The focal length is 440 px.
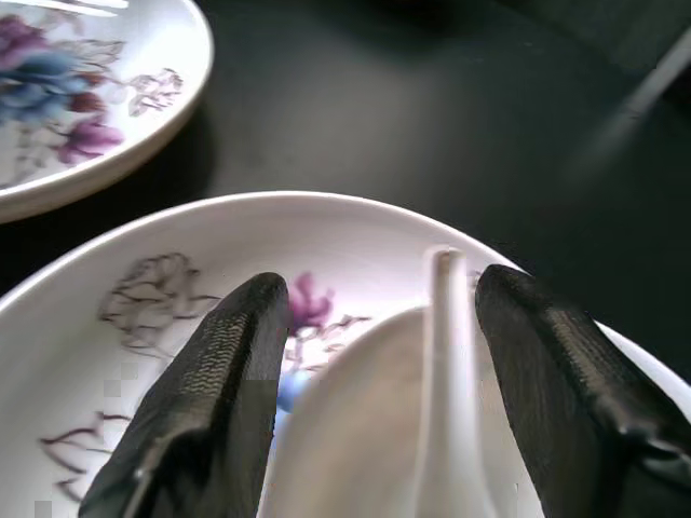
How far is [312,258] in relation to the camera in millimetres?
165

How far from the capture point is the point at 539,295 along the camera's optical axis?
8.3 cm

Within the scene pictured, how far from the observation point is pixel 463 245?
0.532ft

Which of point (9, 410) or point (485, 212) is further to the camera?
point (485, 212)

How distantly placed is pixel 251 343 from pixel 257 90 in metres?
0.215

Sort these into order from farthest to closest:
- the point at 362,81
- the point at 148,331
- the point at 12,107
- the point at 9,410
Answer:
the point at 362,81 > the point at 12,107 > the point at 148,331 > the point at 9,410

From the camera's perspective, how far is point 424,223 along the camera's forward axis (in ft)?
0.541

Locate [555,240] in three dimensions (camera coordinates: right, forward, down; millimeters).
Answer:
(114, 233, -7)

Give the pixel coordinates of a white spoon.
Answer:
(448, 411)

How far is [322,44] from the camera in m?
0.302

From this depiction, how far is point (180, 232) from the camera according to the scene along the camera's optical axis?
14.8cm

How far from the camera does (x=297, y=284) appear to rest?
6.41 inches

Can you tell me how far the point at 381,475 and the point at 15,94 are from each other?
9.01 inches

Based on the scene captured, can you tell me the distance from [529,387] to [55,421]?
12.6 cm

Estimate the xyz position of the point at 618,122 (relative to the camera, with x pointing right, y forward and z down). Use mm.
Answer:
(211, 333, -101)

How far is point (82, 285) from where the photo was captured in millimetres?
131

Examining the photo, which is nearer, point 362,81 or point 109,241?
point 109,241

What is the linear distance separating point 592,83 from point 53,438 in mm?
426
